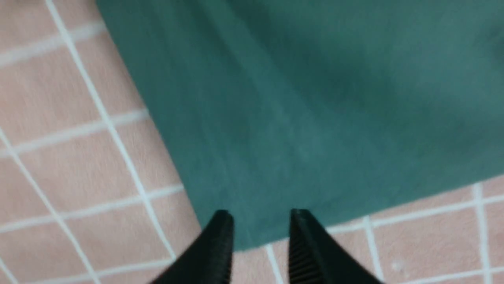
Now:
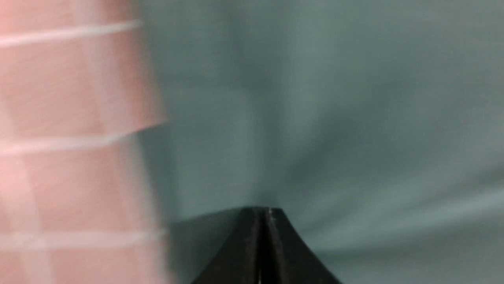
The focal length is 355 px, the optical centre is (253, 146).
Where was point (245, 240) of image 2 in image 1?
on the gripper
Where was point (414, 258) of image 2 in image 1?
out of view
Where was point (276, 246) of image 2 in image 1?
on the gripper
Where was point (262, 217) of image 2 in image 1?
on the gripper
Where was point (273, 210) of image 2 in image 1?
on the gripper
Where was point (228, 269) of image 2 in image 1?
on the gripper
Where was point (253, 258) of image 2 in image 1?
on the gripper
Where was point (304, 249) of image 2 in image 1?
on the gripper
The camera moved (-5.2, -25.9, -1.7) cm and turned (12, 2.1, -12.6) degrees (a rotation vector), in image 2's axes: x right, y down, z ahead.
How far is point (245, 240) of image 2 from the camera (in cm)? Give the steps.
In image 1: it moves with the camera, so can't triangulate
Depth by eye ≈ 9.3 cm
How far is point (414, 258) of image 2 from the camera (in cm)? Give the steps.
In image 1: out of view, so can't triangulate
Depth by eye ≈ 11.8 cm
